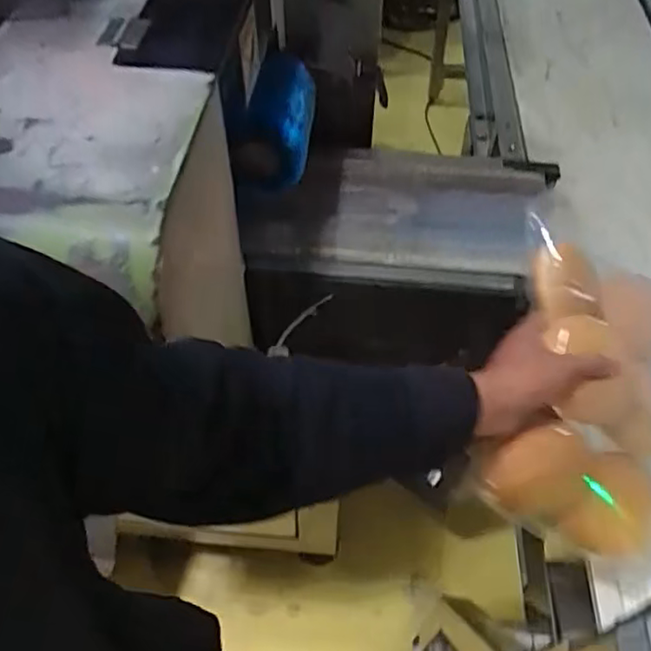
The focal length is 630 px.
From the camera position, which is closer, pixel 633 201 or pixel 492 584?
pixel 633 201

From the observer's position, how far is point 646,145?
1.019 metres

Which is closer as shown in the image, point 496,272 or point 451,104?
point 496,272

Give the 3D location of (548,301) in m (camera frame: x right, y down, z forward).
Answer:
(0.202, -0.022, 0.575)

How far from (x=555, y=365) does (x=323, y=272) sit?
0.335 m

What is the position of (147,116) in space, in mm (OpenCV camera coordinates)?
(-152, -177, 539)

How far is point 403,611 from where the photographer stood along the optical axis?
1.347m

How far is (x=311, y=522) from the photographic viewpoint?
47.23 inches

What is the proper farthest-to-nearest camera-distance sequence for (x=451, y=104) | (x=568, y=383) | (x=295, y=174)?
(x=451, y=104) > (x=295, y=174) > (x=568, y=383)

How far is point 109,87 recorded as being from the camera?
0.558 m

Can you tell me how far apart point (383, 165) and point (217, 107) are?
393 mm

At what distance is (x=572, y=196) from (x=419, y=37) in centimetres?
142.6

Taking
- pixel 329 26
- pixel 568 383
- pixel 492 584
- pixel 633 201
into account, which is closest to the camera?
pixel 568 383

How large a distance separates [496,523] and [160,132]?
3.772 feet

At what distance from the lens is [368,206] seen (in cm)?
86.5

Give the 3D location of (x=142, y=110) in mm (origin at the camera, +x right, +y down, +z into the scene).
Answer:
(-157, -184, 544)

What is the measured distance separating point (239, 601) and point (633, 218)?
1.109m

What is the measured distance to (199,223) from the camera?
0.688 meters

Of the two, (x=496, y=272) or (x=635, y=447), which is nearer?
(x=635, y=447)

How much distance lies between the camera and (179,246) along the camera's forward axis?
2.355ft

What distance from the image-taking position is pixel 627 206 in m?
1.060

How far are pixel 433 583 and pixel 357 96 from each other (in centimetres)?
100.6

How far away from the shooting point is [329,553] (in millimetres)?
1222
